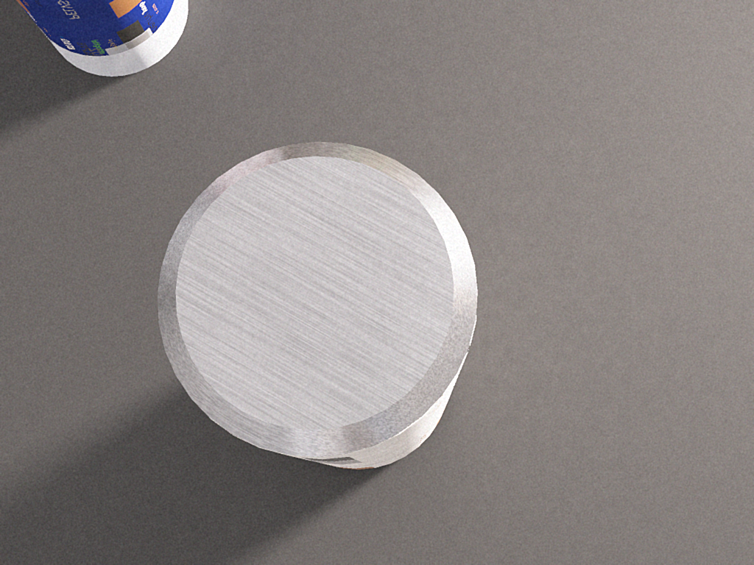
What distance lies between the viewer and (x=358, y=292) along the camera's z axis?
156 millimetres

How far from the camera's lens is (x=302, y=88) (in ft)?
1.01

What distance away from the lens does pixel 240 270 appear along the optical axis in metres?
0.16

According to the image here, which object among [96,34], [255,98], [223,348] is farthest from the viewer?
[255,98]

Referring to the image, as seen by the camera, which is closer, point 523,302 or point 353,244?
point 353,244

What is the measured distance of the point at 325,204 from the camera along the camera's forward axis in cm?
15.9

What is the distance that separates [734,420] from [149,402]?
171 mm

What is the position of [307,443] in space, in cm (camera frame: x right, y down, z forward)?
(-1.1, 2.6, 15.3)

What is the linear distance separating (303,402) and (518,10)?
0.20 m

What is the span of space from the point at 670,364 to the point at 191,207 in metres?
0.17

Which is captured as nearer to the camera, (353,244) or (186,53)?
(353,244)

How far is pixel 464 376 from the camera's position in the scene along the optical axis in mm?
286

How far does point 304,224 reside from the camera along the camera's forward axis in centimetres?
15.8

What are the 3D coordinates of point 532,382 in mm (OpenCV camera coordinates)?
(46, 29, 285)

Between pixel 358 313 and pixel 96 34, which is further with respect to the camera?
pixel 96 34

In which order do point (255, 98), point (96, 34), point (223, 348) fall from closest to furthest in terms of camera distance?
point (223, 348), point (96, 34), point (255, 98)

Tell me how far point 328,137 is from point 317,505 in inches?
4.42

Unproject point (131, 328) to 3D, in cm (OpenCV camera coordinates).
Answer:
(-7.4, 1.4, 29.3)

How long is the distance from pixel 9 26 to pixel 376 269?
21.4 centimetres

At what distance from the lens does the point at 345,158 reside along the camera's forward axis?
0.527 feet

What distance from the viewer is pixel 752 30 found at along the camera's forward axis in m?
0.30

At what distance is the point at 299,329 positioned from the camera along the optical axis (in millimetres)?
155

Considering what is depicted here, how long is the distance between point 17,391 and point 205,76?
0.371 ft
